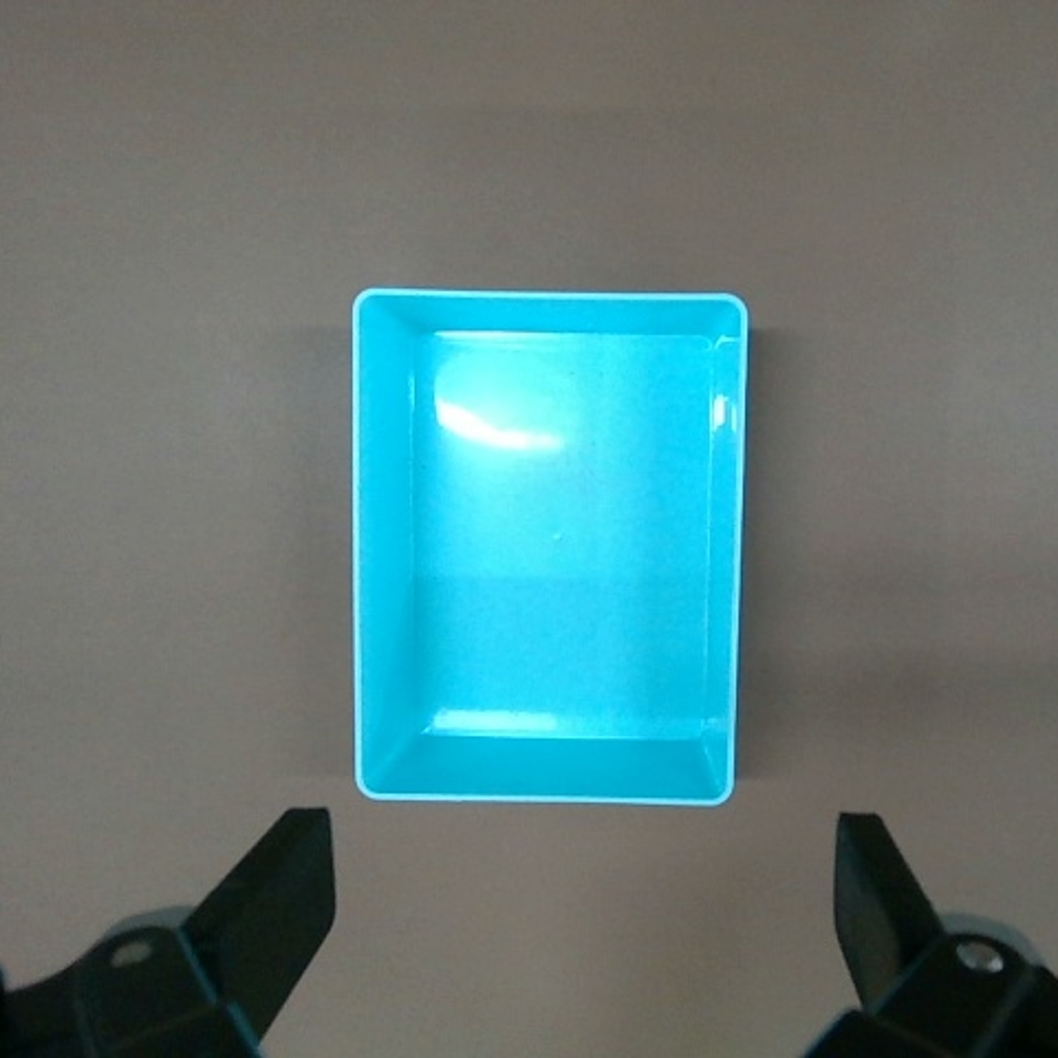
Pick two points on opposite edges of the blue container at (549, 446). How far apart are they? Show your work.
Actual span ≈ 32.3 cm
Edges: (543, 799), (550, 294)
Span in pixels = sqrt((550 - 543)^2 + (799 - 294)^2) = 505 px
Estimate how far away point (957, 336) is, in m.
0.621
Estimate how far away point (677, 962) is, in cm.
65.9
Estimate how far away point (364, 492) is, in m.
0.538
